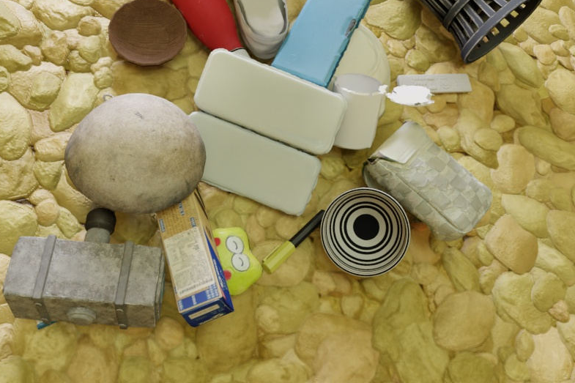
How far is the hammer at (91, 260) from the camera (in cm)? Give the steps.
Edges: (6, 270), (164, 270)
Physical size across the line of sight ≈ 20.4 cm
Size in pixels = 164 − 6 = 158 px
Focal length ≈ 670 px
Depth = focal length × physical size ÷ size in pixels = 670 × 20.4 ÷ 158 = 86.5 cm
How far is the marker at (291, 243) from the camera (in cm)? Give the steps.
Edges: (263, 268), (324, 211)
Physical size across the line of sight ≈ 11.6 cm
Size in pixels = √((324 − 263)² + (268 − 211)²) = 83 px
Depth = focal length × physical size ÷ size in pixels = 670 × 11.6 ÷ 83 = 93.6 cm
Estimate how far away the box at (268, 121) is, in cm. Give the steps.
Edges: (193, 96), (331, 149)
Physical size across the line of sight ≈ 20.6 cm
Size in pixels = √((331 − 193)² + (149 − 96)²) = 148 px
Depth = focal length × physical size ÷ size in pixels = 670 × 20.6 ÷ 148 = 93.3 cm
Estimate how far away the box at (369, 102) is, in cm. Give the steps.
Edges: (334, 91), (430, 91)
Physical size across the line of sight ≈ 14.1 cm
Size in pixels = 430 − 334 = 96 px
Depth = focal length × physical size ÷ size in pixels = 670 × 14.1 ÷ 96 = 98.4 cm
